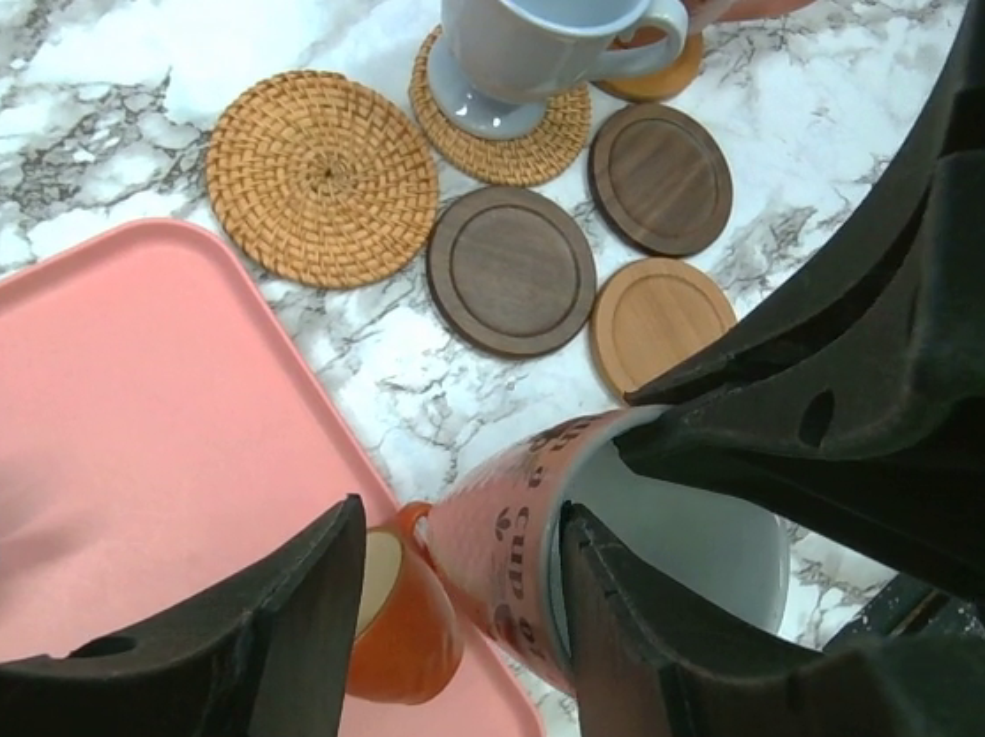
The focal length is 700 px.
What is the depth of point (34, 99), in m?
0.296
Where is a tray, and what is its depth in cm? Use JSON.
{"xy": [126, 410], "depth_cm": 28.8}
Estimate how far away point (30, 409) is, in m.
0.278
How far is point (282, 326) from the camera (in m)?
0.301
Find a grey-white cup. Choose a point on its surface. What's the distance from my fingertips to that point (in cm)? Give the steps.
Where the fingertips would meet: at (461, 520), depth ≈ 14.9 cm
Grey-white cup: at (504, 53), depth ≈ 28.4 cm
Ahead = object depth - fingertip depth = 28.4 - 14.9 = 13.5 cm
Right of the fingertips ≈ 1.2 cm
Down from the fingertips ≈ -17.5 cm
Straight-line distance = √(ahead² + right² + down²) = √(13.5² + 1.2² + (-17.5)²) = 22.1 cm
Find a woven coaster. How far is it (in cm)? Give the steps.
Pixel: (322, 184)
Edges: (215, 128), (429, 234)
Size in the image = √((429 - 215)² + (234 - 128)²) = 239 px
True size ≈ 10.7 cm
Distance from the camera = focal length · true size / size in the image = 700 · 10.7 / 239 = 31.3 cm
